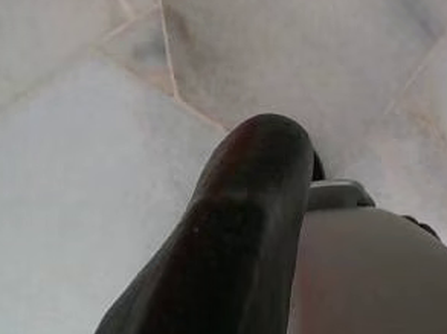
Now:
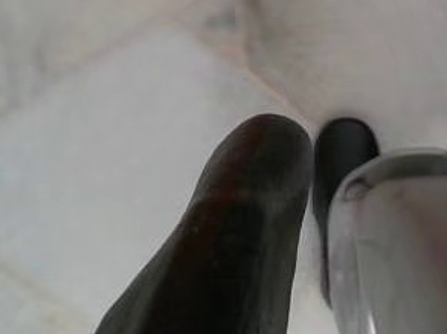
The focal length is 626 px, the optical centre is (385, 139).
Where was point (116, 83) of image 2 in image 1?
[45, 121]
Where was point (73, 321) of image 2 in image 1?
out of view
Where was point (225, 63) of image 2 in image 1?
[156, 93]
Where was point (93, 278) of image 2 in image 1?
[34, 322]
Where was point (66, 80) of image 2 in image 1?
out of view
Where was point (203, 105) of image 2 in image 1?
[136, 138]
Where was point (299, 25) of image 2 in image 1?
[230, 49]
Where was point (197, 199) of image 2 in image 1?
on the gripper
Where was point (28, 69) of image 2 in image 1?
out of view
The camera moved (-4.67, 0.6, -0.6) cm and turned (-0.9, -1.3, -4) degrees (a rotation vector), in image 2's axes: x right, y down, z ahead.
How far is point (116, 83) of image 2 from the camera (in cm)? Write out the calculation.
In image 1: (45, 121)
Lens distortion: small
With the camera's turn undone = (45, 121) rotated by (0.9, 1.3, 4) degrees = (65, 89)
Parallax in x = 65 − 116 = -51 px
Pixels from centre = 65 − 385 = -320 px
Depth = (focal length × move right − pixels from centre × move ahead) ÷ parallax = (626 × (-4.67) − (-320) × (-0.6)) ÷ (-51) = (-2923.42 − 192) ÷ (-51) = -3115.42 ÷ (-51) = 61.1 cm
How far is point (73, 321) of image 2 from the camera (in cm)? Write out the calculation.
In image 1: out of view, so can't triangulate
Depth ≈ 60.5 cm
